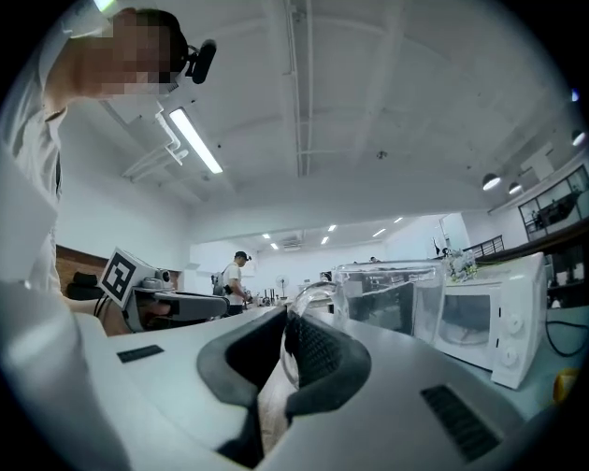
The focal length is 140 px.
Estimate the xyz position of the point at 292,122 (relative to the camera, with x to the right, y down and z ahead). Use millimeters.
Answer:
(-33, -1757, 1858)

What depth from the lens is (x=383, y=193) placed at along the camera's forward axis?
9.497ft

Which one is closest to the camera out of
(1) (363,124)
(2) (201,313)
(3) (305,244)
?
(2) (201,313)

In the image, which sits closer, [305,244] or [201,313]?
[201,313]

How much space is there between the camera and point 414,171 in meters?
2.818

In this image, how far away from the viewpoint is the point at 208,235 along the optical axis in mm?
3030

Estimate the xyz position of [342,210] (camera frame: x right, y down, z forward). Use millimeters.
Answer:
(1048, -540, 2961)

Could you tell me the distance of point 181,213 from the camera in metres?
2.913

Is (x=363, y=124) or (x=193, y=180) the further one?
(x=193, y=180)

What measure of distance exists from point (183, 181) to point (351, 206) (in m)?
3.701

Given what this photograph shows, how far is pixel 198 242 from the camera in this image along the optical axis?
118.68 inches

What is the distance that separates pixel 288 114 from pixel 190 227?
3323 mm

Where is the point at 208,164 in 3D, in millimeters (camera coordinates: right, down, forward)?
(-1327, -1088, 1837)

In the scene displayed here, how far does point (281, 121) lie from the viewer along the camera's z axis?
1920mm

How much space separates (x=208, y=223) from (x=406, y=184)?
4.901m

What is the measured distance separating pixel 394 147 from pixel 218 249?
207.48 inches

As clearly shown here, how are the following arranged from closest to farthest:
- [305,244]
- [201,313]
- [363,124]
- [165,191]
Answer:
1. [201,313]
2. [363,124]
3. [165,191]
4. [305,244]

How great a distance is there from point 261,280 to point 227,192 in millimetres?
3366

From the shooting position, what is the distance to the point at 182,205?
2.945m

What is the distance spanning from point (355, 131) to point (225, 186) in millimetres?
2978

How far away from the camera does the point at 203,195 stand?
10.091 feet

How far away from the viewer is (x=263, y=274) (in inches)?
203.80

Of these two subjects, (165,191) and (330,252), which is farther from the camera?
(330,252)
